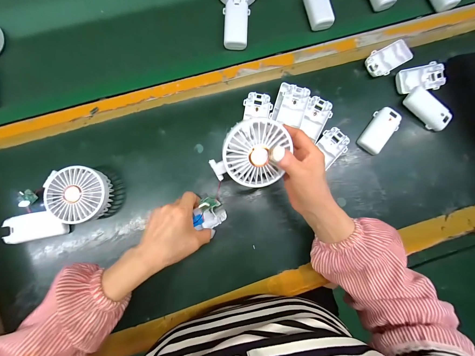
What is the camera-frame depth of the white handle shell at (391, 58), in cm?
39.7
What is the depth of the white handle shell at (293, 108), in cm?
36.7
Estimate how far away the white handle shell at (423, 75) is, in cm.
39.3
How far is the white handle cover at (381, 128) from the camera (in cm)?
37.6
